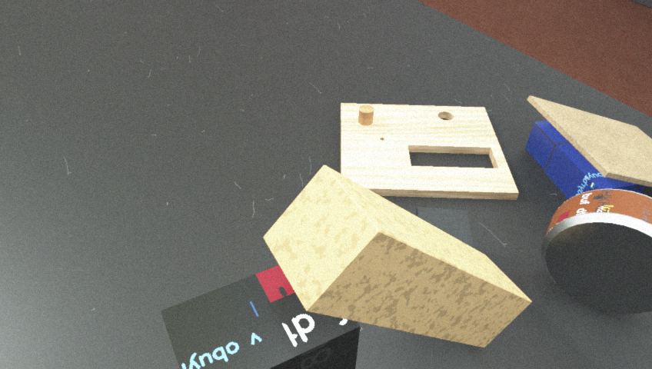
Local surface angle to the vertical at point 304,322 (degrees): 90
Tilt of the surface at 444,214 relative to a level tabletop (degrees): 0
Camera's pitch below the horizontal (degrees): 41
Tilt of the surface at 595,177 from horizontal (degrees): 1
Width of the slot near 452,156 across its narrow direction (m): 0.03
